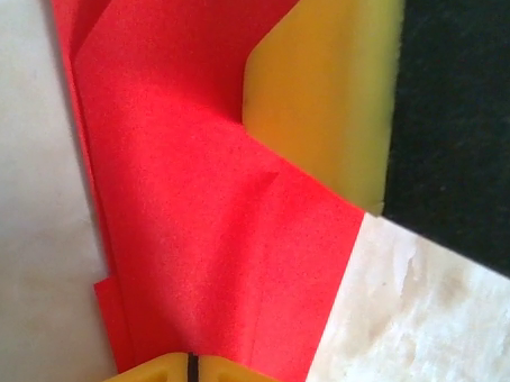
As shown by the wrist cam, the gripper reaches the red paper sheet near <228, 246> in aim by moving up.
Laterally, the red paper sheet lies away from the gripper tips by 0.3 inches to the right.
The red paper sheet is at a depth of 4.0 inches.
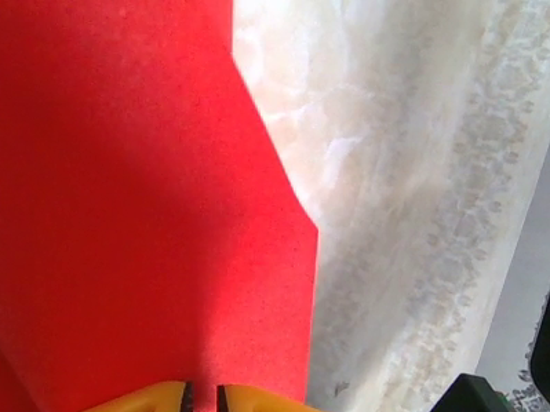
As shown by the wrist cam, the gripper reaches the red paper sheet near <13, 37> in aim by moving up.
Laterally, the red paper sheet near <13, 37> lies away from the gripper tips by 0.9 inches to the left.
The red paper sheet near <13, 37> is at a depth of 2.5 inches.
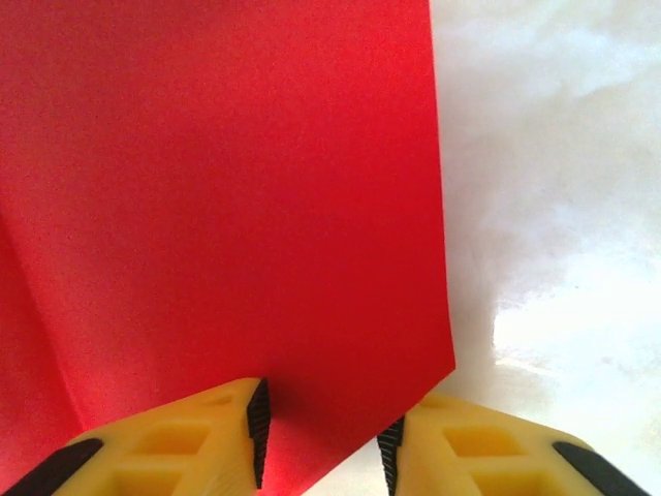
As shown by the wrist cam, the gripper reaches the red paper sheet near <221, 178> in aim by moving up.
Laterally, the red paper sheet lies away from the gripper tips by 0.8 inches to the left.
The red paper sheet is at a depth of 3.2 inches.
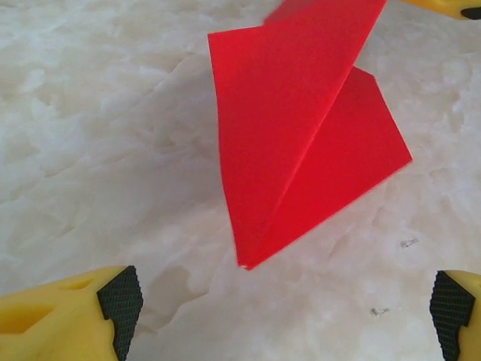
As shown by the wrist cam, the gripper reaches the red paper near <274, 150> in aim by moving up.
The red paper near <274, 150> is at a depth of 4.8 inches.
